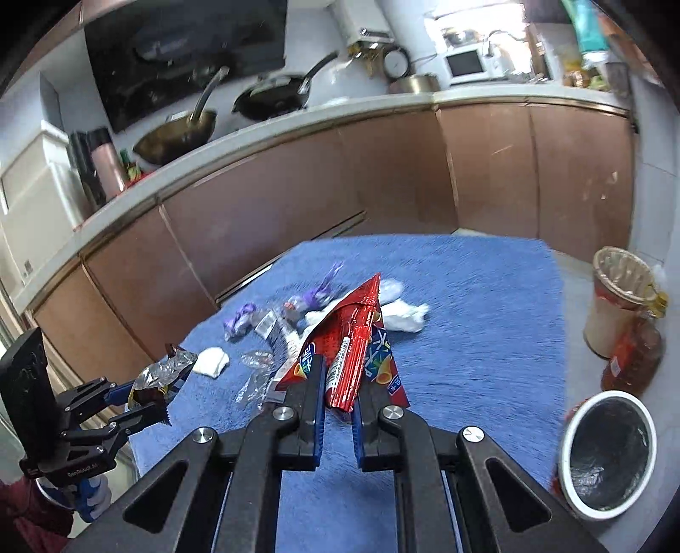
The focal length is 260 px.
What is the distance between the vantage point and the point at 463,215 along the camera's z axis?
118.2 centimetres

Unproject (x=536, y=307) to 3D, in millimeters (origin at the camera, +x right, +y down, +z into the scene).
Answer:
(256, 14, 261)

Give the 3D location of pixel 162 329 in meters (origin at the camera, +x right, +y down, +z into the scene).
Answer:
(-0.476, 0.092, 0.600)

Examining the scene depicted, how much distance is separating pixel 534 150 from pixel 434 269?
0.860 m

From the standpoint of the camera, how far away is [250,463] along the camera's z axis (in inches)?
2.13

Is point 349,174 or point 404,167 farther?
point 404,167

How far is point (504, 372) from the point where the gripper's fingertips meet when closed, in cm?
19.6

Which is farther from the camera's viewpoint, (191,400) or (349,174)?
(349,174)

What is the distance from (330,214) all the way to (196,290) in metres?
0.464

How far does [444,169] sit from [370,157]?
18.78 inches

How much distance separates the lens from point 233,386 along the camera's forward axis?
0.331 meters

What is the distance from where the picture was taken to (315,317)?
324mm

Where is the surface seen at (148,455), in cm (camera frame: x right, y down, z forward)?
(-27.0, 23.0, 24.9)

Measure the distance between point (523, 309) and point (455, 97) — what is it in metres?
1.061

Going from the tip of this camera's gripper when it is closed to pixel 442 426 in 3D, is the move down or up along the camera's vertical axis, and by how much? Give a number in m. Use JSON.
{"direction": "down", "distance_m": 0.082}

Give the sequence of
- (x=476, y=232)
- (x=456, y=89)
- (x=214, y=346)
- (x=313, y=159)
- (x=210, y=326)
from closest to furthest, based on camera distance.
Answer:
(x=214, y=346), (x=210, y=326), (x=313, y=159), (x=456, y=89), (x=476, y=232)

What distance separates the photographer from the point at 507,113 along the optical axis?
0.669m

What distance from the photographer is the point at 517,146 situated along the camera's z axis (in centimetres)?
73.2

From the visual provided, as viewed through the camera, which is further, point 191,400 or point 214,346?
point 214,346

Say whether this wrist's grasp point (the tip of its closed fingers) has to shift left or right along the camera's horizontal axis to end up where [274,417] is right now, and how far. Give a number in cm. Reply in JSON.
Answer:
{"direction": "left", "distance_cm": 2.1}

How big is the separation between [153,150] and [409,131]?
95.2 cm

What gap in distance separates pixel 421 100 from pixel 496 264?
93.4cm

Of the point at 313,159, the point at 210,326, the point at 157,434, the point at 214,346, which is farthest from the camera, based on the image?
the point at 313,159

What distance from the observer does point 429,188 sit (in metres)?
1.033

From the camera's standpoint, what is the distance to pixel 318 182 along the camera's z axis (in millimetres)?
741

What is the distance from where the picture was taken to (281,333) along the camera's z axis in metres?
0.325

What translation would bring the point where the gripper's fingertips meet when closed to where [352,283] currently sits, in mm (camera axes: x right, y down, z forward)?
(27, -58, 314)
